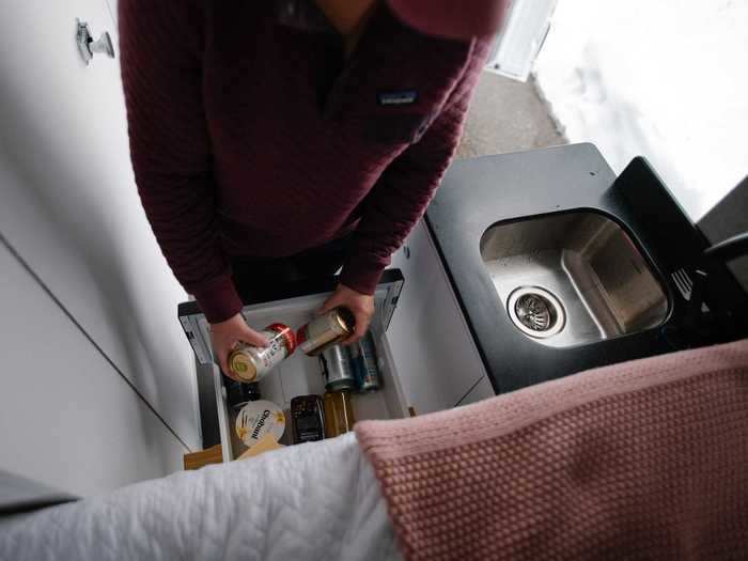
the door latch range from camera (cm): 74.8
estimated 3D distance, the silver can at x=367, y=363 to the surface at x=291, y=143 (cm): 48.6
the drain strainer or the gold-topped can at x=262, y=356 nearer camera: gold-topped can
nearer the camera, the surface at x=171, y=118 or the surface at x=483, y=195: surface at x=171, y=118
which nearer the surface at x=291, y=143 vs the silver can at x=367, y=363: surface at x=291, y=143
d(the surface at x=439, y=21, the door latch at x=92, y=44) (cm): 57.2
